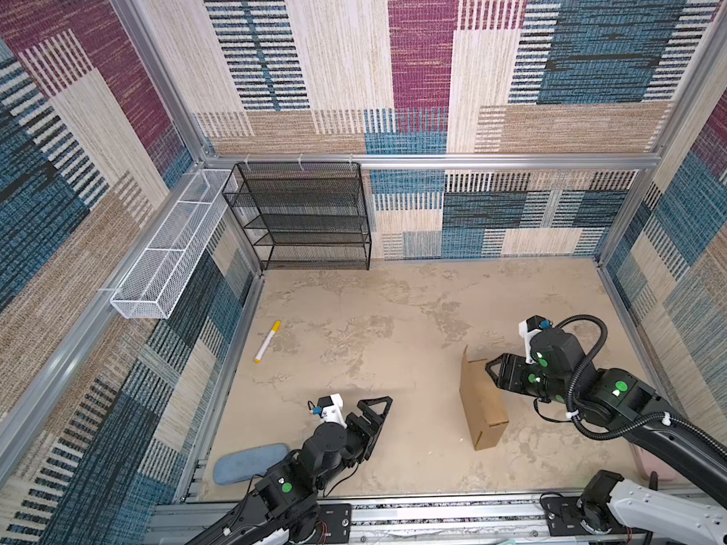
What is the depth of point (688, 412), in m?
0.91
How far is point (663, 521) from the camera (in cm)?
55.5
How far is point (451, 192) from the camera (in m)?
1.09
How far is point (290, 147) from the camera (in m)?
0.95
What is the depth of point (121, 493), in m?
0.68
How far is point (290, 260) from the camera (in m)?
1.24
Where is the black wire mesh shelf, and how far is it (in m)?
(298, 215), 1.126 m
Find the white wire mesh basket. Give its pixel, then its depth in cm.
(155, 283), 71.8 cm
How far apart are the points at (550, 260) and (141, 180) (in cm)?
116.9
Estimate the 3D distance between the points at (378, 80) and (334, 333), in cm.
66.6
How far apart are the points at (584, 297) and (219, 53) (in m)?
1.16
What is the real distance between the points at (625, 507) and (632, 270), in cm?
75.0
